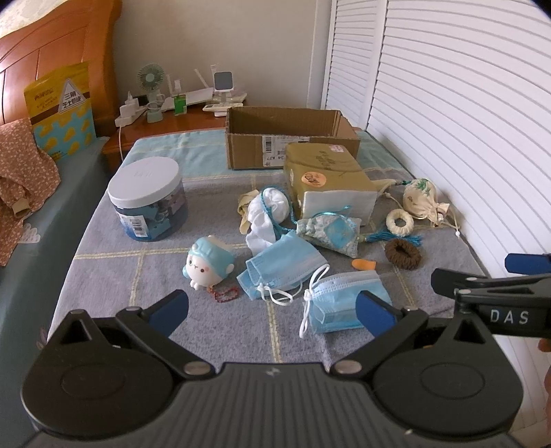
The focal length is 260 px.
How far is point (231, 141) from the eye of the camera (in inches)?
14.99

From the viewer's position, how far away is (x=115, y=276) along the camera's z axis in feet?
0.85

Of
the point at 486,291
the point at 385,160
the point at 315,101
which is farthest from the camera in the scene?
the point at 315,101

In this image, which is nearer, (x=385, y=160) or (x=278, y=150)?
(x=278, y=150)

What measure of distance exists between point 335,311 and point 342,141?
293mm

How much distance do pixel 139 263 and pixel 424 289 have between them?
1.104ft

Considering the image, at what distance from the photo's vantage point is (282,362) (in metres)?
0.20

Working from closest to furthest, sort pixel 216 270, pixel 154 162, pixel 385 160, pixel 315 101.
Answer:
1. pixel 216 270
2. pixel 154 162
3. pixel 385 160
4. pixel 315 101

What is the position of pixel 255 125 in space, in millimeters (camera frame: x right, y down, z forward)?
(-35, -214, 492)

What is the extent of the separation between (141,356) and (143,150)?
53.6 centimetres

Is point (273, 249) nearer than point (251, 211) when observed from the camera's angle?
Yes

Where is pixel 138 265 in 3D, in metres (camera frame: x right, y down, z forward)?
(-0.159, 0.041, 0.275)

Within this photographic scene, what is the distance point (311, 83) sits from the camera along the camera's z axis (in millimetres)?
976

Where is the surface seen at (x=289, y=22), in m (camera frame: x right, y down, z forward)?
(0.070, -0.844, 0.785)

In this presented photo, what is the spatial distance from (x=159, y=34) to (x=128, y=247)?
95.0cm

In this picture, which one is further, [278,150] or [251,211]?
[278,150]

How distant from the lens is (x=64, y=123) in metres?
0.58

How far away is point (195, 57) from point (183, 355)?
110.1 centimetres

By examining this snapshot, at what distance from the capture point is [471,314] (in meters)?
0.07

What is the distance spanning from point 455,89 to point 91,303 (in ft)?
1.99

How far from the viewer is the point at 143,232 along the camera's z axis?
29.1 centimetres

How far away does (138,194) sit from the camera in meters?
0.26

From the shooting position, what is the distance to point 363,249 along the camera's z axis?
0.30 m
